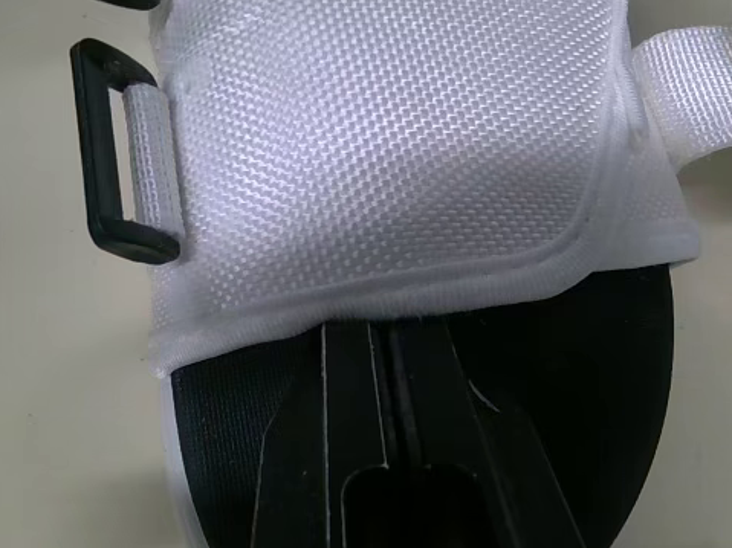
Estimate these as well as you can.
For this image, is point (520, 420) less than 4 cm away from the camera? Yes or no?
no
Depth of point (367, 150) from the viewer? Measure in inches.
3.4 in
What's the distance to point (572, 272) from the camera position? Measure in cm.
9.2 cm
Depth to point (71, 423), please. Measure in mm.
106 mm
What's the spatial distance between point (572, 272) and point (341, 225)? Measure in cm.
3.6 cm
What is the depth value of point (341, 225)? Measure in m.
0.085 m
